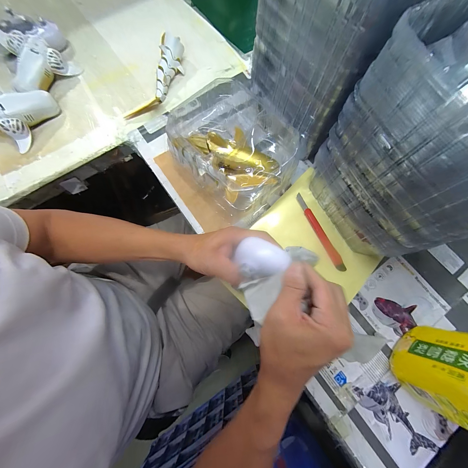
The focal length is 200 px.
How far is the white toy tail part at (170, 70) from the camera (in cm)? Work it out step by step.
Edge pixels: (170, 33), (160, 103)
Real size parallel to the image plane: about 15.4 cm
Size in the image = sqrt((170 - 160)^2 + (103 - 33)^2) = 71 px
Distance = focal length * real size / size in the image = 200 * 15.4 / 71 = 43.4 cm
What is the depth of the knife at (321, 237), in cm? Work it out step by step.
Edge pixels: (297, 193), (343, 271)
Real size parallel to the image plane: about 16.5 cm
Size in the image = sqrt((343 - 297)^2 + (271 - 193)^2) = 91 px
Distance = focal length * real size / size in the image = 200 * 16.5 / 91 = 36.3 cm
